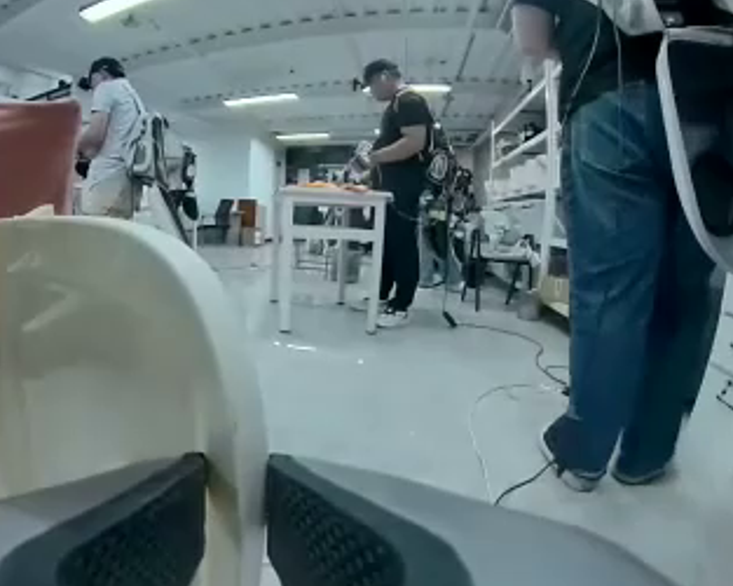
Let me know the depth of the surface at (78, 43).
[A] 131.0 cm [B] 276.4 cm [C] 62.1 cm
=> [B]
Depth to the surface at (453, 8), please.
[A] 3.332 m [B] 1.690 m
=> [A]
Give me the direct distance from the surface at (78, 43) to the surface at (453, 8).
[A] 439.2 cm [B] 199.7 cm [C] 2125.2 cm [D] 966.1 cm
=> [A]
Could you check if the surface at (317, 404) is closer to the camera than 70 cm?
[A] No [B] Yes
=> [A]
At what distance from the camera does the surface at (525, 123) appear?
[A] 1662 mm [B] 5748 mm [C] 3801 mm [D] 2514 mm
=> [C]
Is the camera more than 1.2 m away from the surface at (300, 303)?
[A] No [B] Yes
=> [B]
